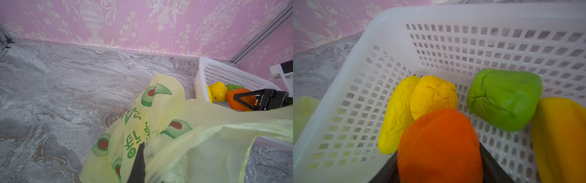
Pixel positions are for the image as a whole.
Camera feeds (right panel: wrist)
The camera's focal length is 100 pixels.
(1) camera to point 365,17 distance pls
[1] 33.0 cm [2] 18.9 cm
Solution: 1
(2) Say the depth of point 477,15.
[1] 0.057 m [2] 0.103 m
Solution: 2
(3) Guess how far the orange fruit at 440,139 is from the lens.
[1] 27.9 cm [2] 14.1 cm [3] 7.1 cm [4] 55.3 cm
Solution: 3
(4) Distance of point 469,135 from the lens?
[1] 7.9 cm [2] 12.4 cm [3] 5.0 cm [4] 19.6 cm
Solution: 1
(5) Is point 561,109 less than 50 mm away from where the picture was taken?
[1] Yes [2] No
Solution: 2
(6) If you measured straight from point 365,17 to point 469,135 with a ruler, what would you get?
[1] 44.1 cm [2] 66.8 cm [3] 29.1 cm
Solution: 1
